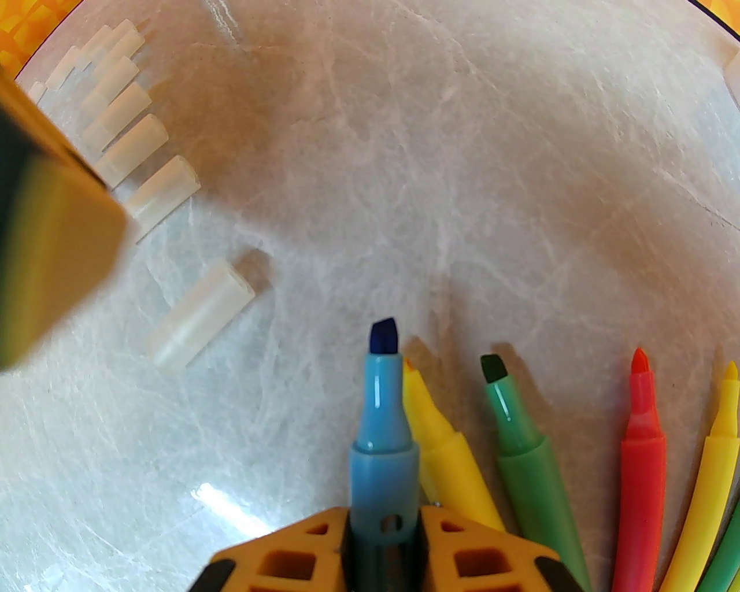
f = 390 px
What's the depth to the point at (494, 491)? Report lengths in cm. About 9.7 cm from the camera.
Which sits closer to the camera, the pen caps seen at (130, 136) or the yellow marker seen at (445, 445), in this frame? Closer: the yellow marker
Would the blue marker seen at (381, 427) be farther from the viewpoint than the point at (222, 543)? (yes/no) No.
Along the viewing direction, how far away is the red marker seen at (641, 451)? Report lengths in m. The depth is 0.085 m.
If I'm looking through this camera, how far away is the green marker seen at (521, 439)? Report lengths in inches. It's roughly 3.5 in from the lens.
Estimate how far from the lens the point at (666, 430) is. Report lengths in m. Its depth is about 0.093 m.
